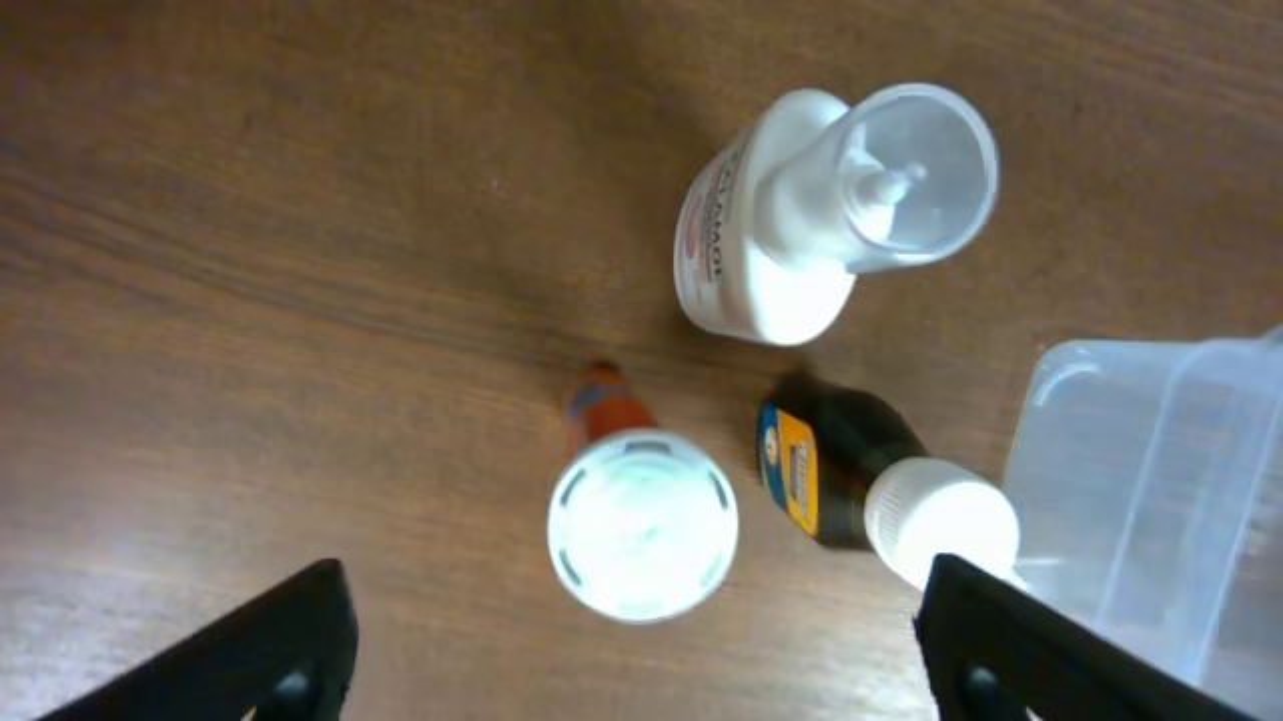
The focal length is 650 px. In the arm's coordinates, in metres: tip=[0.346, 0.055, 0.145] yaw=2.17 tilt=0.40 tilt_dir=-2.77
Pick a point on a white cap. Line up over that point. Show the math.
White cap: at (644, 517)
Where the gripper would land: (626, 542)
Offset right in the picture ≈ 0.003 m
Offset up in the picture ≈ 0.005 m
Picture right, in the arm's axes = (cos(yaw), sin(yaw)) = (cos(2.17), sin(2.17)) = (-0.564, 0.826)
Picture up, in the arm's axes = (-sin(yaw), cos(yaw)) = (-0.826, -0.564)
Move = offset right × picture right + offset up × picture up = 0.003 × (-0.564, 0.826) + 0.005 × (-0.826, -0.564) = (-0.006, 0.000) m
Goal = tip + move = (0.346, 0.055) + (-0.006, 0.000) = (0.340, 0.055) m
Distance to move = √((-0.006)² + 0.000²) = 0.006 m
Lined up to begin with (within 0.02 m)? 0.006 < 0.02, so yes
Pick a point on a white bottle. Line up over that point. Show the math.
White bottle: at (848, 191)
Where the gripper would land: (626, 542)
Offset right in the picture ≈ 0.036 m
Offset up in the picture ≈ 0.061 m
Picture right, in the arm's axes = (cos(yaw), sin(yaw)) = (cos(2.17), sin(2.17)) = (-0.564, 0.826)
Picture up, in the arm's axes = (-sin(yaw), cos(yaw)) = (-0.826, -0.564)
Move = offset right × picture right + offset up × picture up = 0.036 × (-0.564, 0.826) + 0.061 × (-0.826, -0.564) = (-0.071, -0.005) m
Goal = tip + move = (0.346, 0.055) + (-0.071, -0.005) = (0.275, 0.050) m
Distance to move = √((-0.071)² + (-0.005)²) = 0.071 m
Lined up to begin with (within 0.02 m)? 0.071 ≥ 0.02, so no
